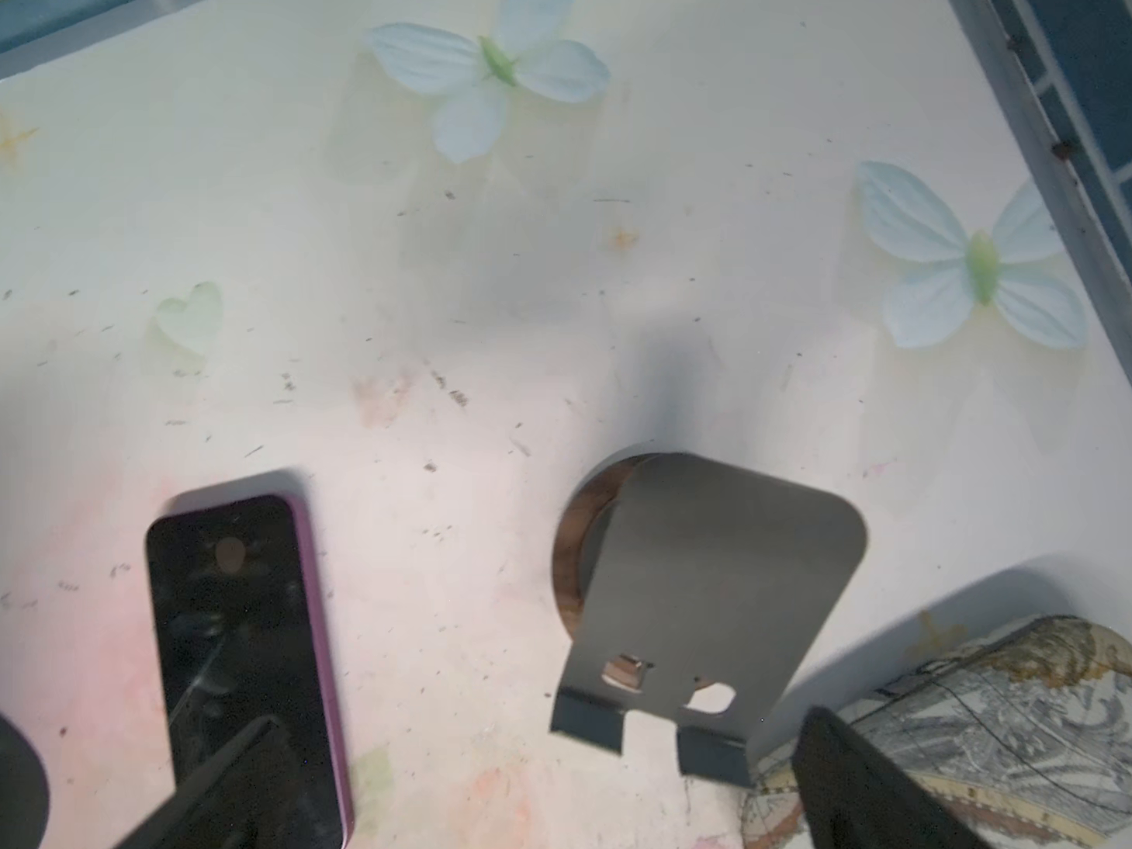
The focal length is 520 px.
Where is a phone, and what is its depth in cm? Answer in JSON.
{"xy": [234, 582], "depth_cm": 22.8}
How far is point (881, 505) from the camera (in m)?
0.227
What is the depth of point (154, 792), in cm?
23.0
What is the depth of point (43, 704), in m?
0.237
